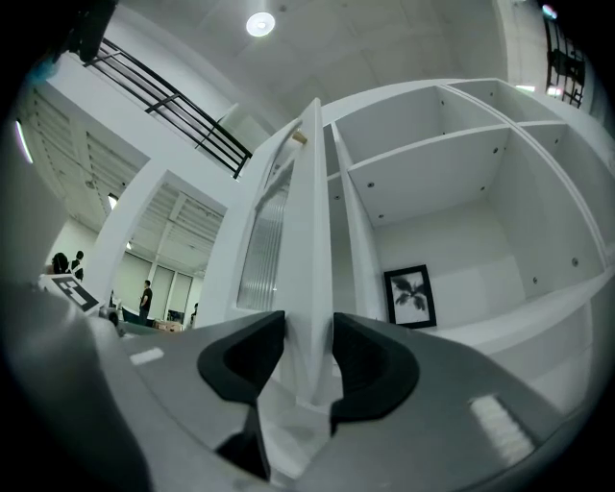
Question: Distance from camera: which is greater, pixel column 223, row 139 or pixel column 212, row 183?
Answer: pixel column 223, row 139

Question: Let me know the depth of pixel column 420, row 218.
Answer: 0.36 meters

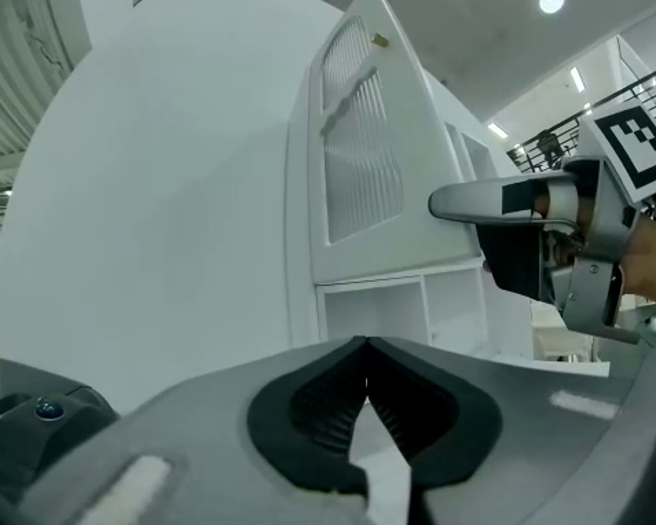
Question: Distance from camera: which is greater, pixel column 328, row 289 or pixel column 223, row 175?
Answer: pixel column 223, row 175

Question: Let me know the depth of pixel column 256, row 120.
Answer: 0.65 meters

